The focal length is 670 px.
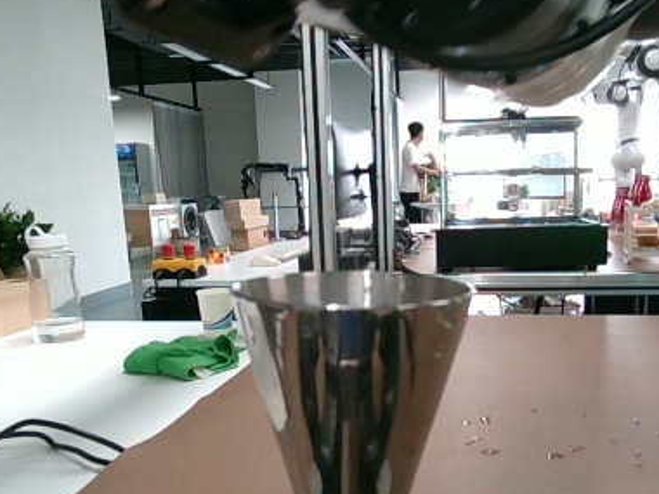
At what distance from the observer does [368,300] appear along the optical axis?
13.5cm

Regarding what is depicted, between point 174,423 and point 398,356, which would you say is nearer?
point 398,356

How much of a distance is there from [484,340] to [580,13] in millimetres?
895

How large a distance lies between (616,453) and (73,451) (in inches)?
21.67

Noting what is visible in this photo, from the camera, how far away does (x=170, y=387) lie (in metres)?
0.94

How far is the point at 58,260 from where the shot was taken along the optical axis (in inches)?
50.91

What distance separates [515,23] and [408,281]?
0.11 meters

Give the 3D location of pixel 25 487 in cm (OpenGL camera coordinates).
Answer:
(-28.4, -22.7, -63.8)

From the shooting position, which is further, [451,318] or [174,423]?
[174,423]

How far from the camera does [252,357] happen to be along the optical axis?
0.412 feet

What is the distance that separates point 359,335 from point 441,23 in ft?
0.47

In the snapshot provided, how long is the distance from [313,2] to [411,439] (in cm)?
15.4

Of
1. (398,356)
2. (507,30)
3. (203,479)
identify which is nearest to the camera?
(398,356)

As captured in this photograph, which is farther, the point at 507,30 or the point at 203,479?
the point at 203,479

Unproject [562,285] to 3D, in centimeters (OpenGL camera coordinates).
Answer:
(63.0, -10.2, -176.0)

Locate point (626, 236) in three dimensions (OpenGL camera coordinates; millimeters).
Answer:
(938, 35, -2048)

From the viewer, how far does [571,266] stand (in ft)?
6.07

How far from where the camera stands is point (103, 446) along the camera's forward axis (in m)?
0.73

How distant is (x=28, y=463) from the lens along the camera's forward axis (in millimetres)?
695

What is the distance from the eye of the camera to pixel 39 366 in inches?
43.16

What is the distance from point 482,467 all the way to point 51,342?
0.93m

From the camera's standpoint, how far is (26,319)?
1419 mm

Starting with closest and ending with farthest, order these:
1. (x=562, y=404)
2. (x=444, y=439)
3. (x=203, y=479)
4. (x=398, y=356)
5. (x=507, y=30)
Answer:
(x=398, y=356) < (x=507, y=30) < (x=203, y=479) < (x=444, y=439) < (x=562, y=404)
